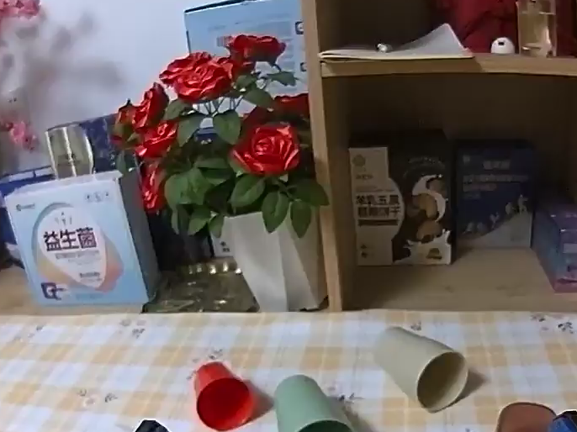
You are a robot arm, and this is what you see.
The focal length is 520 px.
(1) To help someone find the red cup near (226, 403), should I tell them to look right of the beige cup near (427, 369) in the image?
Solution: no
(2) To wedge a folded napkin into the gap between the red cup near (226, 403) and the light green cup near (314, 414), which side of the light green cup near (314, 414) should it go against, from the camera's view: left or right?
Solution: left
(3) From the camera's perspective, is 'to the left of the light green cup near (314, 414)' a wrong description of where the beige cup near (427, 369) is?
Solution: yes
